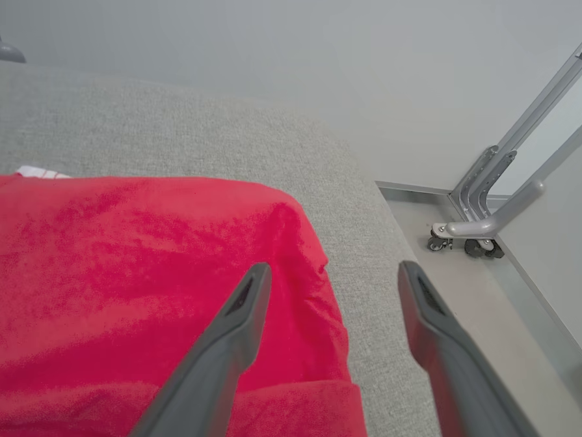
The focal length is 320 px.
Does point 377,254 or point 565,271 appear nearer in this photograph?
point 377,254

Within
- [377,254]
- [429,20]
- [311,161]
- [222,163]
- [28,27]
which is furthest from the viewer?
[429,20]

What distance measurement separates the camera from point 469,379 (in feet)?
0.19

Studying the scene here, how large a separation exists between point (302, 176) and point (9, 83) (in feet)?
0.70

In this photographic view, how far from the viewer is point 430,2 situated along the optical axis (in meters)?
0.51

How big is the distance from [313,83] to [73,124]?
444 millimetres

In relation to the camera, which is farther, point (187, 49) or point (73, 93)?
point (187, 49)

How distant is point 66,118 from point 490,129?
78.3cm

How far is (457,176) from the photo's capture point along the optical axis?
2.666 feet

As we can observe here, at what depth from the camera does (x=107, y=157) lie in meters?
0.21

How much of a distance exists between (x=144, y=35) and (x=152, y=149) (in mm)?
376

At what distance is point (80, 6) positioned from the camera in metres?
0.47

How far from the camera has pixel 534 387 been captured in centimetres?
53.8

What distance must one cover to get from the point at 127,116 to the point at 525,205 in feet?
2.17

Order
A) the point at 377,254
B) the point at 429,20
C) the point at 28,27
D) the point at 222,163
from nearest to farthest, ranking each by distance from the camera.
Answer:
1. the point at 377,254
2. the point at 222,163
3. the point at 28,27
4. the point at 429,20

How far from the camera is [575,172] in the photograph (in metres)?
0.52

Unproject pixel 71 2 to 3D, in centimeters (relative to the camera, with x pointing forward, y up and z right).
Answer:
(46.7, 28.6, -29.0)

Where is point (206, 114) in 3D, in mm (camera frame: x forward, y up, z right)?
(281, 85, -69)

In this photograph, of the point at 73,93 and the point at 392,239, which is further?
the point at 73,93

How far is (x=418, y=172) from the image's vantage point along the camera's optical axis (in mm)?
787

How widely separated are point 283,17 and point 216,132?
1.122 feet

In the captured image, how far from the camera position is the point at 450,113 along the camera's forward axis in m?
0.66

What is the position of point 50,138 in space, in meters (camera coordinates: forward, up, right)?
(0.210, 0.048, -0.144)
